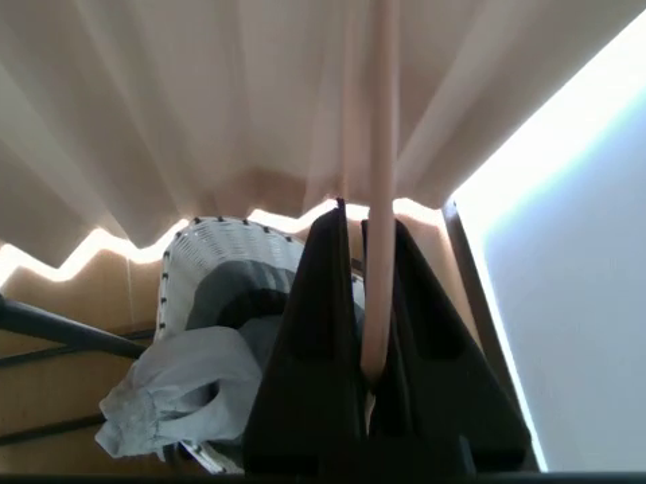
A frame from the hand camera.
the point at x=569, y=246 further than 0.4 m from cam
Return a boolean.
True
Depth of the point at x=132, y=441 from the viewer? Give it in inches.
18.3 in.
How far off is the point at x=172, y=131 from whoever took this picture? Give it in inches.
27.9 in.
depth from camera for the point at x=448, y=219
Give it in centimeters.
115.9 cm.
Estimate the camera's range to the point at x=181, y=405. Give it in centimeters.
50.2 cm.
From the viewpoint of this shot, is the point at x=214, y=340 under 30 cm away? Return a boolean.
False
